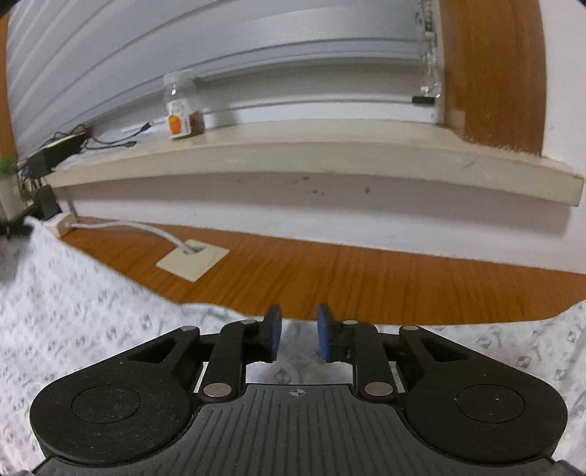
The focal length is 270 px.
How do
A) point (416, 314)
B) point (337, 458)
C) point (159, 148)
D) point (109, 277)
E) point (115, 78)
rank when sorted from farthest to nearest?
point (115, 78), point (159, 148), point (109, 277), point (416, 314), point (337, 458)

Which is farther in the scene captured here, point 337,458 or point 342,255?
point 342,255

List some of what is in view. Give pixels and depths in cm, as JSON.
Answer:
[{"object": "small jar", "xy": [183, 110], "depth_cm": 27.7}, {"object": "low sill", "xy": [293, 157], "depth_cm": 20.6}, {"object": "floor outlet plate", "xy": [192, 262], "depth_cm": 27.0}]

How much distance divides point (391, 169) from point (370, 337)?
0.138 m

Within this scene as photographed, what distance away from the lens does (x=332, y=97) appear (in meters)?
0.289

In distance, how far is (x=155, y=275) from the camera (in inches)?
10.01

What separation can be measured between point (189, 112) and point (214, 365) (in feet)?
1.015

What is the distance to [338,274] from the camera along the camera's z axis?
0.777ft

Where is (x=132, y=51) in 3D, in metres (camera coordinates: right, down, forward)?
(-0.265, -0.305, 0.288)

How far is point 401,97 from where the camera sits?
0.866ft

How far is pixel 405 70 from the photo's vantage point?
231 millimetres

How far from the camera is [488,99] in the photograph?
15.0 centimetres

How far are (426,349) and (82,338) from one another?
23.5 cm

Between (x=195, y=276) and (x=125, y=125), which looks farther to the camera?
(x=125, y=125)

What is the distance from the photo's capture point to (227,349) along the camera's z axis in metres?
0.076

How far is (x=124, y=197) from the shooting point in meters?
0.364

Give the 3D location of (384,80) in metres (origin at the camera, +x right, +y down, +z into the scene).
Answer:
(0.093, -0.184, 0.257)

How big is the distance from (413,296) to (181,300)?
0.195 meters
